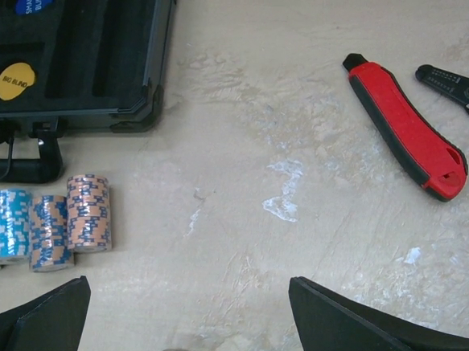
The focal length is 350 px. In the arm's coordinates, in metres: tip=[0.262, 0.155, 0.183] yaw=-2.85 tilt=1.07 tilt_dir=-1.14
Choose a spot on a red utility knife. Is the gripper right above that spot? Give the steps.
Red utility knife: pixel (430, 158)
Where the gripper would land: (238, 297)
Offset right in the image: about 0.165 m
Offset up in the image: about 0.104 m
Image right, in the arm's axes = (cos(yaw), sin(yaw)) = (cos(-2.85), sin(-2.85)) = (-0.958, -0.287)
Image up, in the arm's axes = (-sin(yaw), cos(yaw)) = (0.287, -0.958)
Move = offset right * image right + offset up * image up = 0.165 * (-0.958, -0.287) + 0.104 * (0.287, -0.958) = (-0.128, -0.147) m
New position = tip + move = (0.262, 0.155) + (-0.128, -0.147) = (0.134, 0.008) m
Distance to move = sqrt((-0.128)^2 + (-0.147)^2) = 0.195 m
Lined up (within 0.02 m)? 0.195 >= 0.02, so no
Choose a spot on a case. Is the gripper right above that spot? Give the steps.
Case: pixel (92, 44)
Where the gripper would land: (238, 297)
Offset right in the image: about -0.125 m
Offset up in the image: about 0.243 m
Image right, in the arm's axes = (cos(yaw), sin(yaw)) = (cos(-2.85), sin(-2.85)) = (-0.958, -0.287)
Image up, in the arm's axes = (-sin(yaw), cos(yaw)) = (0.287, -0.958)
Move = offset right * image right + offset up * image up = -0.125 * (-0.958, -0.287) + 0.243 * (0.287, -0.958) = (0.189, -0.197) m
New position = tip + move = (0.262, 0.155) + (0.189, -0.197) = (0.451, -0.042) m
Distance to move = sqrt(0.189^2 + (-0.197)^2) = 0.273 m
Lined up (within 0.02 m)? 0.273 >= 0.02, so no
